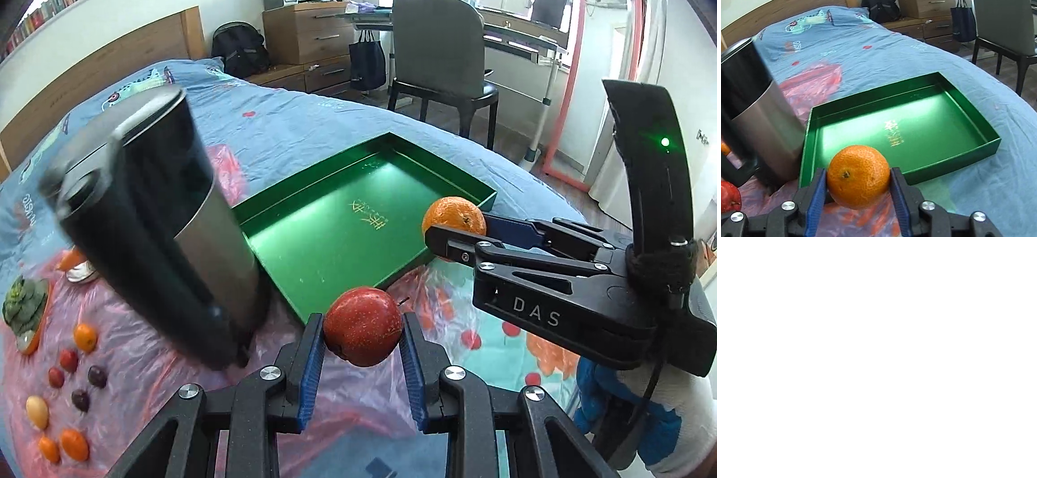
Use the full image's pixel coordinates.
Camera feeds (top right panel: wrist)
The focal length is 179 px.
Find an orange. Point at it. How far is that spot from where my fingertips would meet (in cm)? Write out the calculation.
Where the fingertips would meet: pixel (859, 174), depth ≈ 12.9 cm
Orange: pixel (858, 176), depth ≈ 10.4 cm
Ahead = object depth - fingertip depth = 10.4 - 12.9 = -2.5 cm
Right of the fingertips ≈ 0.0 cm
Down from the fingertips ≈ -0.6 cm
Distance = √(ahead² + right² + down²) = √((-2.5)² + 0.0² + (-0.6)²) = 2.6 cm
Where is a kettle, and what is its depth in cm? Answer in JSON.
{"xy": [767, 116], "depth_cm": 23.0}
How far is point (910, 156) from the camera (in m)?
0.259
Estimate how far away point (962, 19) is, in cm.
115.5
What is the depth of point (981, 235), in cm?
5.1
